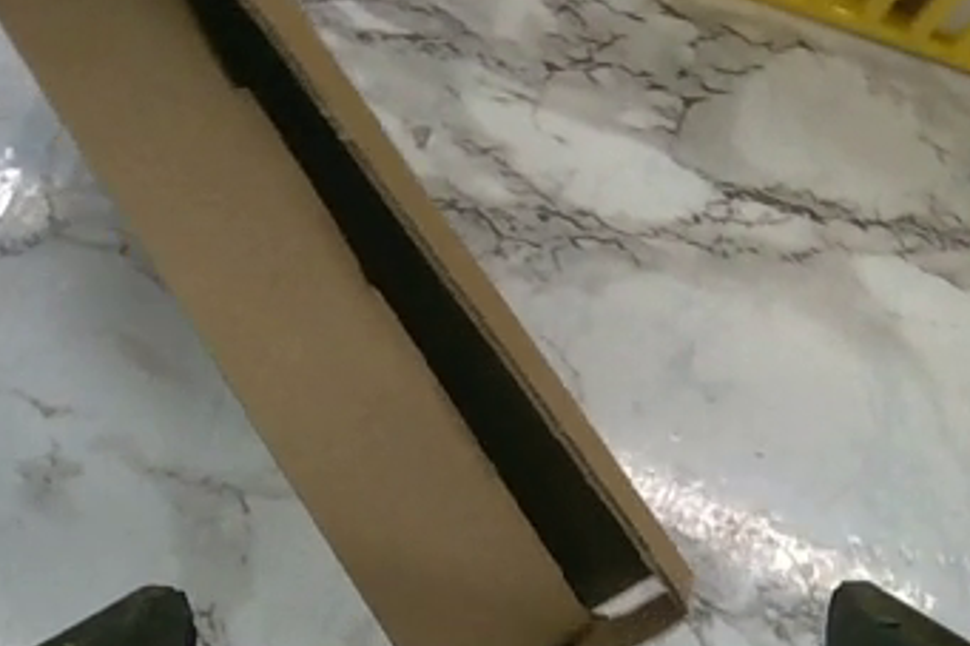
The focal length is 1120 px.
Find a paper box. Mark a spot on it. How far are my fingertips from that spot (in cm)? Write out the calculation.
Where the fingertips would meet: at (502, 609), depth ≈ 14.9 cm
Paper box: at (243, 257), depth ≈ 18.4 cm
Ahead = object depth - fingertip depth = 18.4 - 14.9 = 3.5 cm
Right of the fingertips ≈ -4.4 cm
Down from the fingertips ≈ -5.3 cm
Distance = √(ahead² + right² + down²) = √(3.5² + (-4.4)² + (-5.3)²) = 7.7 cm
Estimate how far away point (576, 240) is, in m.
0.324
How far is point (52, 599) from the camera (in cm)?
30.5
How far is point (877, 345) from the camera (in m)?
0.330
